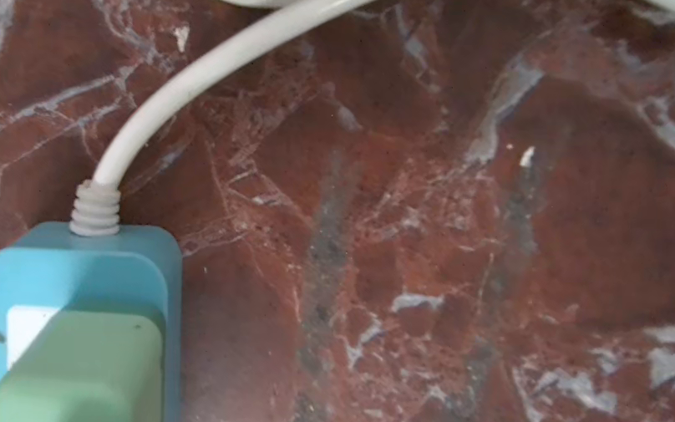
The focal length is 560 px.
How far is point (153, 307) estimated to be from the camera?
0.135 metres

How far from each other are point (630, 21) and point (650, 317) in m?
0.078

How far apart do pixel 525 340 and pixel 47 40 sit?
16.2 cm

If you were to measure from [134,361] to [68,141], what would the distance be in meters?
0.080

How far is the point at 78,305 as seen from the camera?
0.429 feet

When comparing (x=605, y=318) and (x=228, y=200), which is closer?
(x=228, y=200)

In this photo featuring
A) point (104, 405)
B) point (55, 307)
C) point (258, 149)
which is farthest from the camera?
point (258, 149)

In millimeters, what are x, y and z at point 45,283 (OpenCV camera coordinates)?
(-72, 17, 129)

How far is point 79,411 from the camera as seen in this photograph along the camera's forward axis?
91 millimetres

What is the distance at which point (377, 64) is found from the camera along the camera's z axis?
0.547 ft

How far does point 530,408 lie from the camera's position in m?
0.190

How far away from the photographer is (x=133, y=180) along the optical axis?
15.9 cm

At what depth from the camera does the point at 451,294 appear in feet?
0.593

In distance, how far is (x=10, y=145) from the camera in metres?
0.151

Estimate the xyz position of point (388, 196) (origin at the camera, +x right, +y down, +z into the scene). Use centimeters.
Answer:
(1.2, -0.4, 17.3)

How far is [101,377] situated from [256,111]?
8.9 centimetres

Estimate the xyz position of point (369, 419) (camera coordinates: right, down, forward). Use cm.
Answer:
(0.7, 5.8, 18.2)

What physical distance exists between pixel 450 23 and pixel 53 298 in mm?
128

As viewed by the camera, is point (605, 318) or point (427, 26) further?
point (605, 318)

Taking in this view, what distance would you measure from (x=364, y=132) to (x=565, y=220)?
61mm

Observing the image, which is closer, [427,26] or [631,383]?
[427,26]

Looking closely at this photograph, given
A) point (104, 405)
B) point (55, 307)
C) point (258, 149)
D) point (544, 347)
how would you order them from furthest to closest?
point (544, 347)
point (258, 149)
point (55, 307)
point (104, 405)

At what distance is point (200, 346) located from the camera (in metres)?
0.170
